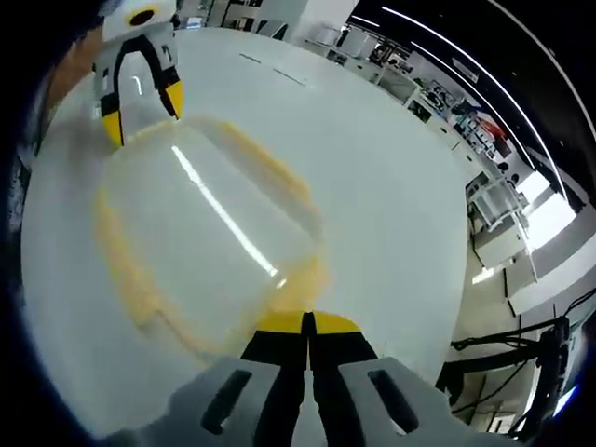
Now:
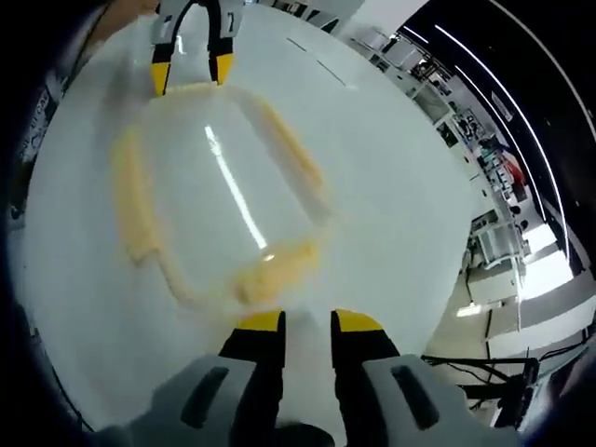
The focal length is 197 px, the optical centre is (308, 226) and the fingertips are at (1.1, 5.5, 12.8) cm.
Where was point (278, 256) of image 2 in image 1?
[289, 279]
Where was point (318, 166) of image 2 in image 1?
[298, 175]
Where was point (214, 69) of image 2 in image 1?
[168, 104]
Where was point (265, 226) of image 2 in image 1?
[269, 251]
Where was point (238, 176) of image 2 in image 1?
[225, 204]
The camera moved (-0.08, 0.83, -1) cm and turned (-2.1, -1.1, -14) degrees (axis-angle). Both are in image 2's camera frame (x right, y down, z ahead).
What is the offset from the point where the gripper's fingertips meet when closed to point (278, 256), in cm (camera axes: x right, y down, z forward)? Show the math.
Match in image 1: (289, 279)
Lens distortion: too large to triangulate
Depth ≈ 13.7 cm
Right of the camera = (x − centre x) × depth / focal length = (278 − 308) × 13.7 / 197 = -2.1 cm
Down from the camera = (y − centre y) × depth / focal length = (256 − 226) × 13.7 / 197 = 2.1 cm
Offset = (right, down, depth) − fingertips = (-2.1, 2.1, 13.7) − (1.1, 5.5, 12.8) = (-3.2, -3.4, 0.9) cm
Between the fingers? no
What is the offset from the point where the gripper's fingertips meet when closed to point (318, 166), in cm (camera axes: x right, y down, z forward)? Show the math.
Match in image 1: (298, 175)
Lens distortion: small
Corrected for the turn = (298, 175) rotated by (2.1, 1.1, 14) degrees = (315, 167)
Disparity in x = 315 − 318 = -3 px, too small to triangulate
Depth ≈ 19.2 cm
Right of the camera ≈ 1.0 cm
Down from the camera ≈ -6.0 cm
Offset = (right, down, depth) − fingertips = (1.0, -6.0, 19.2) − (1.1, 5.5, 12.8) = (-0.1, -11.5, 6.4) cm
Between the fingers? no
